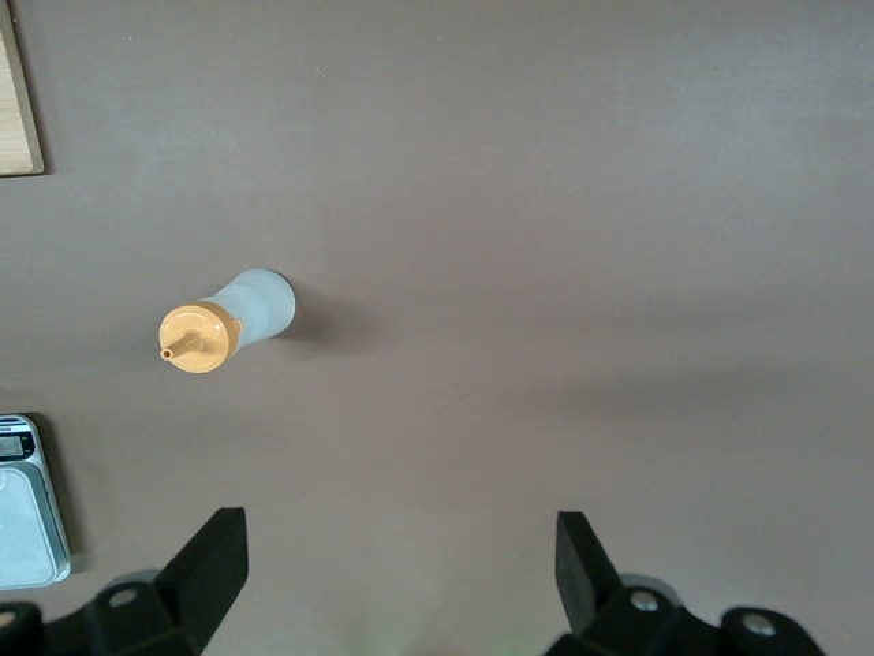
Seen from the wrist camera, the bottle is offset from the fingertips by 15.9 centimetres left.
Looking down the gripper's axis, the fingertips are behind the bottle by 22.8 centimetres.
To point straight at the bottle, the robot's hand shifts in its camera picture up.
